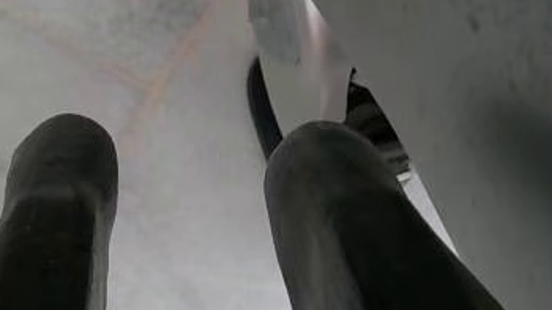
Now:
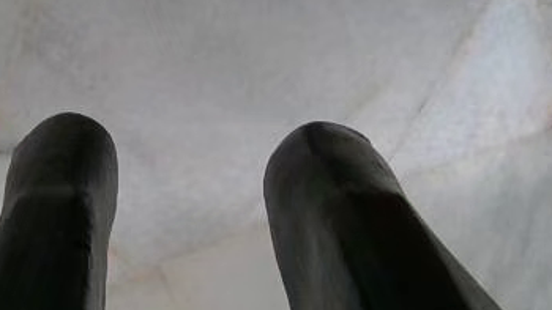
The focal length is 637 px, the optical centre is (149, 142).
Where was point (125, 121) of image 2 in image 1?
[180, 269]
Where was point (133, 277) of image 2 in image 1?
out of view
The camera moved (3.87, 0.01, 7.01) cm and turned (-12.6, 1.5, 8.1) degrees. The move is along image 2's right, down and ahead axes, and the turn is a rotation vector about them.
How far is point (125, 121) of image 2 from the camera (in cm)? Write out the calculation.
Same point in image 1: (180, 269)
Lens distortion: small
With the camera's turn undone = (180, 269) rotated by (12.6, -1.5, -8.1) degrees = (170, 123)
Shift in x = 170 − 125 = 45 px
Pixels from centre = 170 − 149 = 21 px
Depth = (focal length × move right − pixels from centre × move ahead) / shift = (637 × 3.87 − 21 × 7.01) / 45 = (2465.19 − 147.21) / 45 = 2317.98 / 45 = 51.5 cm
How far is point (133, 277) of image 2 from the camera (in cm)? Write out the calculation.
Same point in image 1: out of view, so can't triangulate
Estimated depth ≈ 55.8 cm
